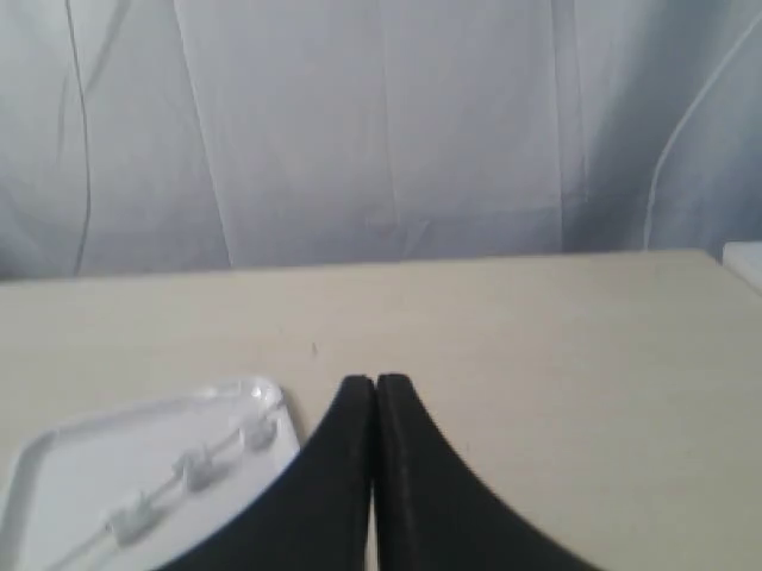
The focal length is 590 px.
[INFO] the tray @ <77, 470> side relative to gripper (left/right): left
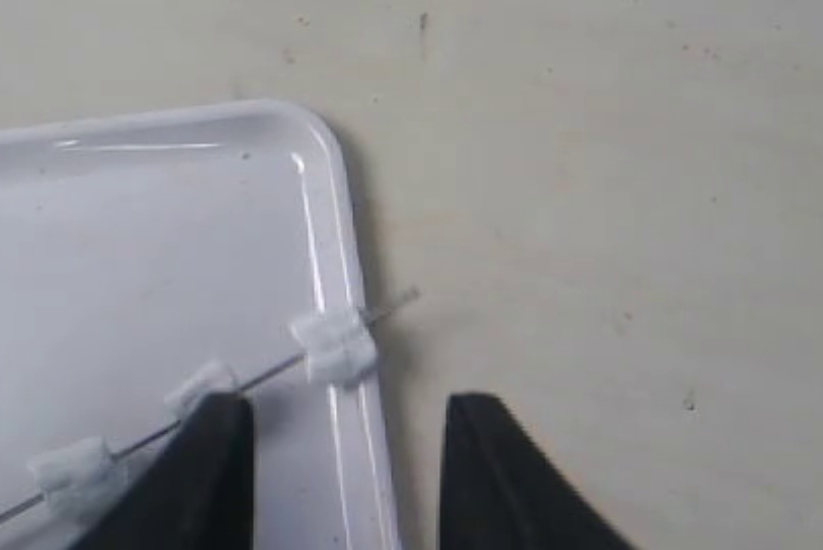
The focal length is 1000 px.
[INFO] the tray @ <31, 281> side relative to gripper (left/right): left
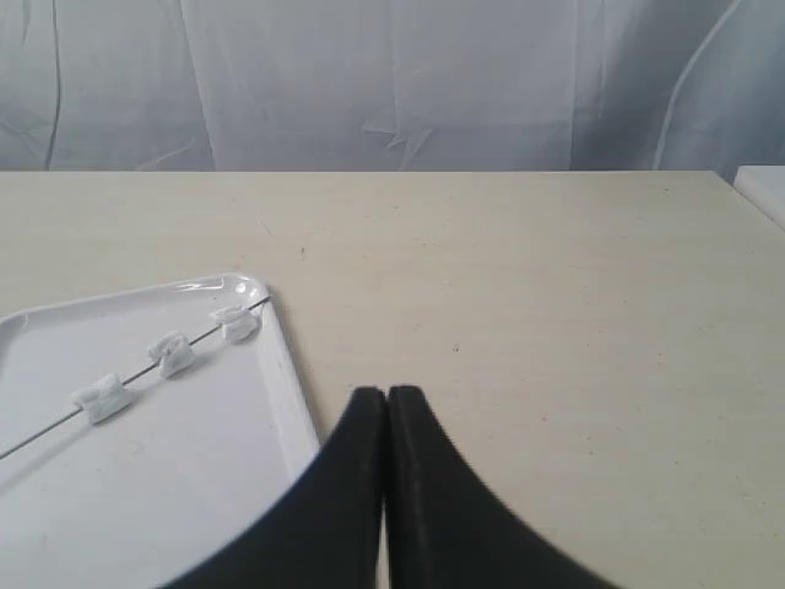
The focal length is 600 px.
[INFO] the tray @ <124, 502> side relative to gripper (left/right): left
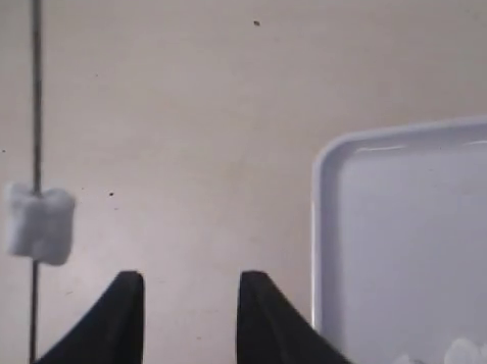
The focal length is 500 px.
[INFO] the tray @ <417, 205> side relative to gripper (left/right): right
